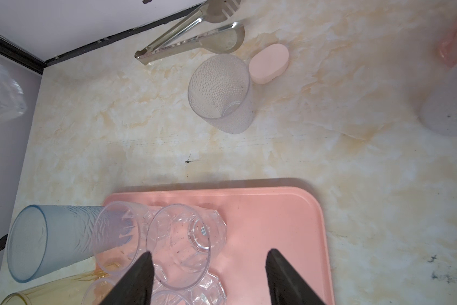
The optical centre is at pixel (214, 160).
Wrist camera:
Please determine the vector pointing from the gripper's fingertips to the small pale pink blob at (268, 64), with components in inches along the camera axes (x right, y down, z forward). (3.5, -6.9, 6.9)
